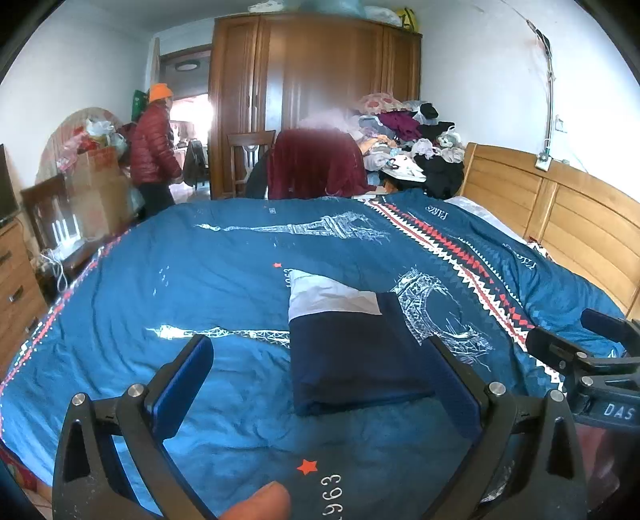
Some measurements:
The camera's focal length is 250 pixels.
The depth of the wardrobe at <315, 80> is 176.8 centimetres.
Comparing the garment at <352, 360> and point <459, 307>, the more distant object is point <459, 307>.
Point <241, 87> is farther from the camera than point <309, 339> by 121.9 centimetres.
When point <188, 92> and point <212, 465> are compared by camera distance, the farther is point <188, 92>.
